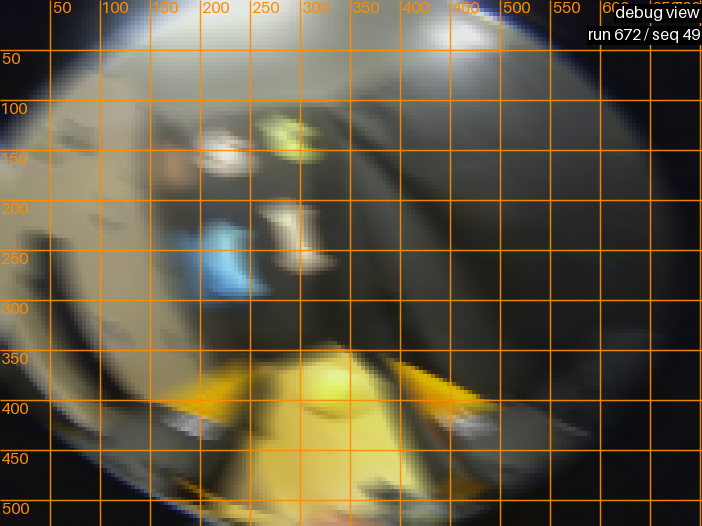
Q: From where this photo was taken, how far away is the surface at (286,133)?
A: 36.3 in
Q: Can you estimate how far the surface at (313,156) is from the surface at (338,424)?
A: 46.2 in
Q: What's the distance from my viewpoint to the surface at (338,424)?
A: 19.4 in
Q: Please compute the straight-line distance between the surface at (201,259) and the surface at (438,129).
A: 35.5 in
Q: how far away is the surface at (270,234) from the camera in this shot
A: 34.3 in
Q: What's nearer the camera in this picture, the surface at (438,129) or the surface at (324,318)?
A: The surface at (438,129)
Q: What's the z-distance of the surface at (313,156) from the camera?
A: 38.0 in
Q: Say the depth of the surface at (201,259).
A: 20.4 in
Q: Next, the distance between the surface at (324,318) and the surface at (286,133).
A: 39.1 in
